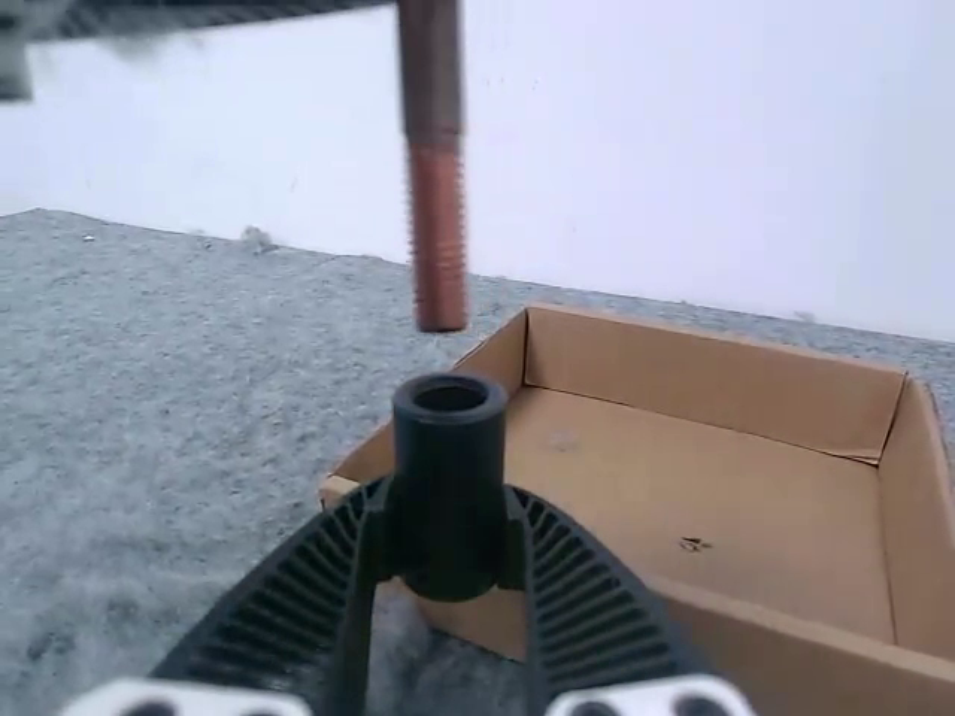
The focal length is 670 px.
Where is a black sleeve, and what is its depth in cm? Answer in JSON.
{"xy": [448, 448], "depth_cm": 11.3}
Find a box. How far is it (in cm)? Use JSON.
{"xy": [716, 388], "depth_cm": 30.7}
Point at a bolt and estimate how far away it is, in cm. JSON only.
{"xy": [431, 196], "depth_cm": 9.9}
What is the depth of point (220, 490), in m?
0.269
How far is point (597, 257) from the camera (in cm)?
51.1
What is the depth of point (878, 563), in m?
0.245
